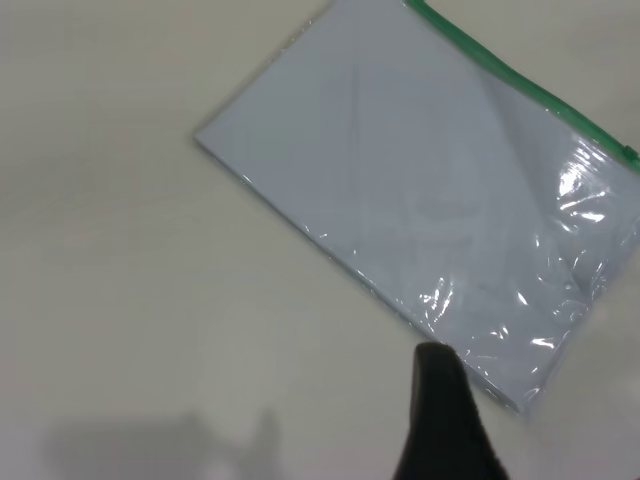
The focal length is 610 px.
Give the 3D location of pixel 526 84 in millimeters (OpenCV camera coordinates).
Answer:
(166, -135, 512)

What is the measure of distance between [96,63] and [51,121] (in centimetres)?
5.5

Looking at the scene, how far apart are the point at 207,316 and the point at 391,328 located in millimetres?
132

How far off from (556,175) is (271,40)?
248mm

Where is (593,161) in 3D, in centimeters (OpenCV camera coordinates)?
(21.3, -6.9, 49.4)

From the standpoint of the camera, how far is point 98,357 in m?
0.396

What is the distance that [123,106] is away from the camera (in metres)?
0.447

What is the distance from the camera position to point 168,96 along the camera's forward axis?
18.00 inches

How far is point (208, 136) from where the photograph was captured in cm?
45.5

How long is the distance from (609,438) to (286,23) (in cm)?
39.5

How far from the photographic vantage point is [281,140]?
1.524 ft

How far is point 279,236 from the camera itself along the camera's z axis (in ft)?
1.464

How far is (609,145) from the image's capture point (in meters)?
0.504

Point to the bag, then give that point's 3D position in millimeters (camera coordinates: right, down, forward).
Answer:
[420, 169], at (74, -61, 482)

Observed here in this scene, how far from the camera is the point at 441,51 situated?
51.1 centimetres
